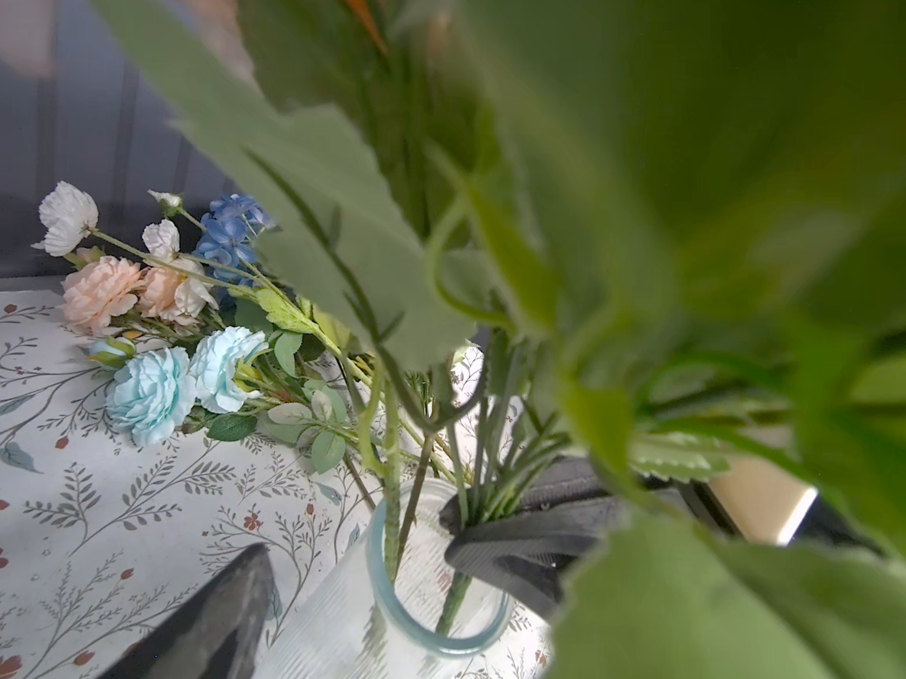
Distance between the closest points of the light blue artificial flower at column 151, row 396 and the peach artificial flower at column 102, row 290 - 5.9 cm
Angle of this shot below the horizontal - 28°
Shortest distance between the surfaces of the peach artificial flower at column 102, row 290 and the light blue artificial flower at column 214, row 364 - 8.4 cm
